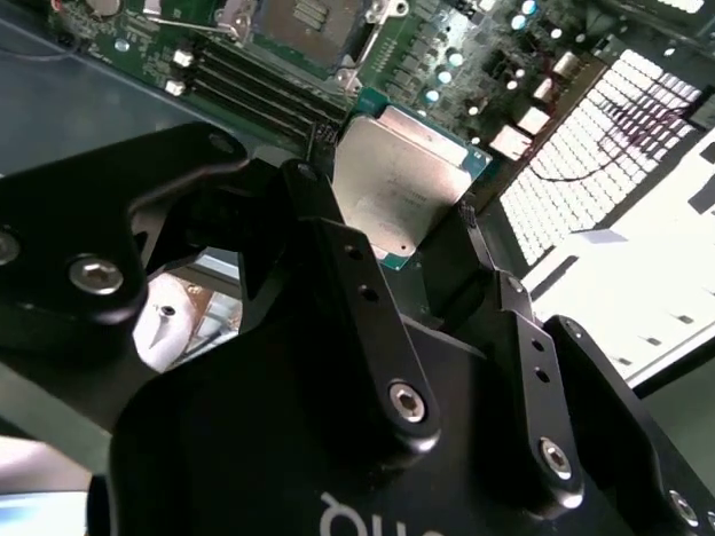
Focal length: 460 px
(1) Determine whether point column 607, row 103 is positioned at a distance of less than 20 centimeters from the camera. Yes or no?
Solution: No.
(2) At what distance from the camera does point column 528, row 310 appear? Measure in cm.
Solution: 11.9 centimeters.
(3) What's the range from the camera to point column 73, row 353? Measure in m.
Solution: 0.062 meters.
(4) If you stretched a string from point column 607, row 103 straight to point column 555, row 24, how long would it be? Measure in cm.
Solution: 6.8 centimeters.
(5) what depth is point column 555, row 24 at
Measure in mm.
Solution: 275 millimeters.
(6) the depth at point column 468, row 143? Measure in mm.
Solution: 143 millimeters.
